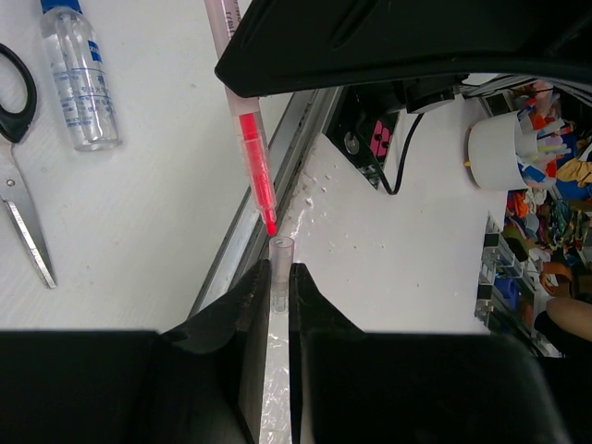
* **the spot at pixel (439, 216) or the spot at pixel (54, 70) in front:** The spot at pixel (54, 70)
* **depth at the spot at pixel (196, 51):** 32.2 cm
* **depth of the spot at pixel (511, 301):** 82.6 cm
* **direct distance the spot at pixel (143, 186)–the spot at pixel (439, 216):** 50.7 cm
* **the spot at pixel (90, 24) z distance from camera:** 24.3 cm
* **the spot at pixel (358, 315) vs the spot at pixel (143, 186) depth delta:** 17.2 cm
